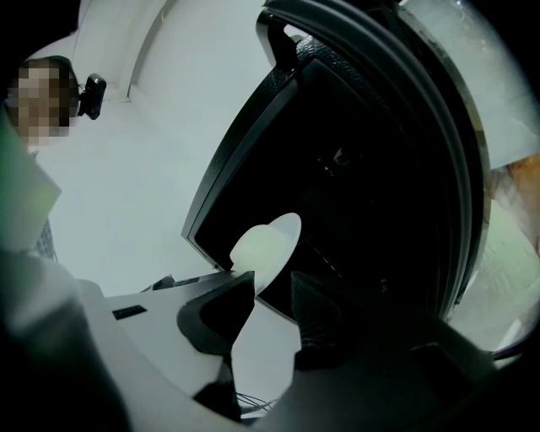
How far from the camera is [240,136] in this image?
0.10 metres

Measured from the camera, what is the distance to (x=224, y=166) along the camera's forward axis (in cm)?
12.3

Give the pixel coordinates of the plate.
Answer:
(289,233)
